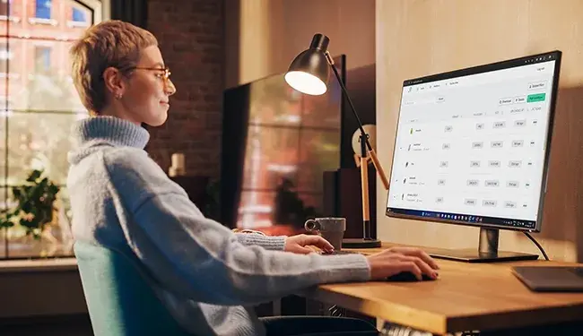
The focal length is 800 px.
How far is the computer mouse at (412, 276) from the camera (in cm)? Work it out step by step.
Edges: (386, 278), (432, 278)
Physical size ≈ 8.5 cm
Size in pixels = 432 − 386 = 46 px
Distance from the camera = focal length × physical size / size in pixels = 800 × 8.5 / 46 = 147.8 cm
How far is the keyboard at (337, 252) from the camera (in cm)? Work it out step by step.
Edges: (319, 253), (356, 252)
Physical size ≈ 8.5 cm
Size in pixels = √((356 − 319)² + (253 − 252)²) = 37 px
Distance from the camera = focal length × physical size / size in pixels = 800 × 8.5 / 37 = 183.8 cm
